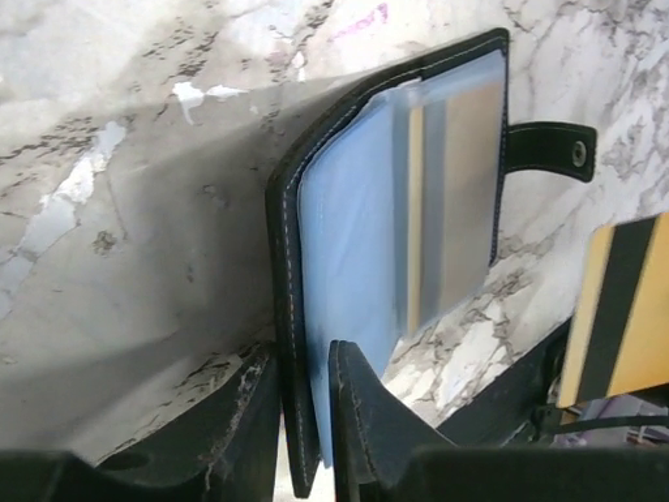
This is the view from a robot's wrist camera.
Of the two, the surface at x=254, y=407 and the surface at x=442, y=501, the farther is the surface at x=254, y=407.
As far as I can tell, the surface at x=470, y=260 is 9.4 inches from the camera.
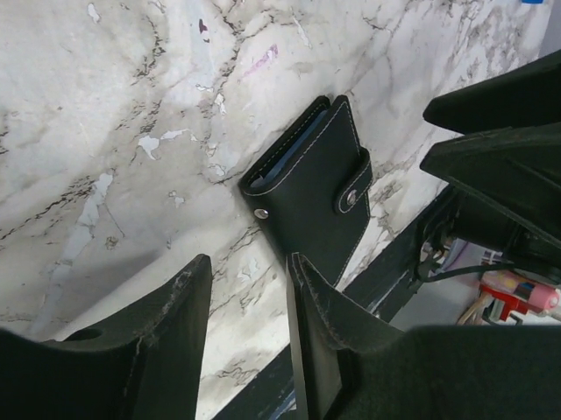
Of the two, the surface at x=167, y=333 and the surface at x=310, y=51, the farther is the surface at x=310, y=51.
As far as I can tell, the surface at x=239, y=370 is 9.1 inches from the camera.
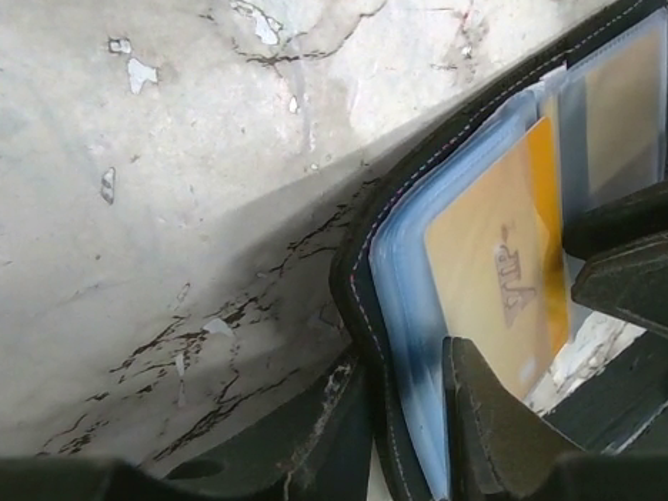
Of the two, the surface at x=250, y=377 and the surface at x=2, y=408, the farther is the surface at x=250, y=377.
As far as I can tell, the surface at x=246, y=276 is 5.0 inches from the camera.
